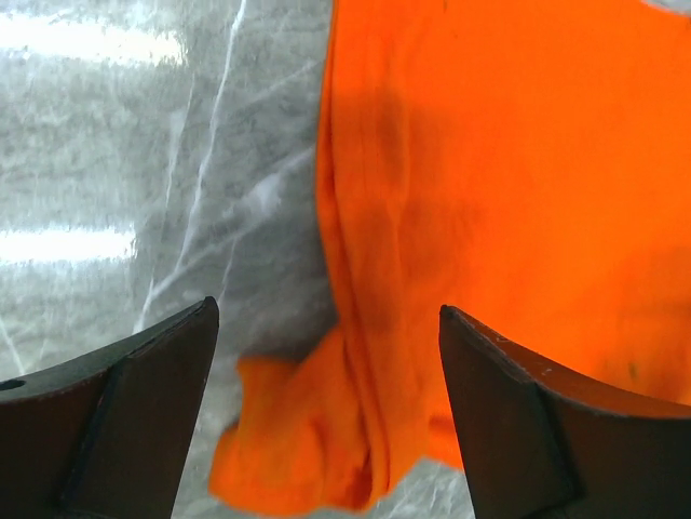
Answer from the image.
The camera sees the spot at pixel (274,334) at a depth of 20.6 cm.
The distance between the camera and the spot at pixel (514,231) comes out to 22.0 cm.
Between the spot at pixel (514,231) and the spot at pixel (119,92), the distance is 19.0 cm.
The segment joining the spot at pixel (243,277) and the spot at pixel (274,334) has a length of 3.4 cm.
Taking depth into account, the spot at pixel (641,115) and the spot at pixel (491,373) are 20.2 cm apart.
In this photo, of the spot at pixel (641,115) and the spot at pixel (119,92), the one closer to the camera is the spot at pixel (119,92).
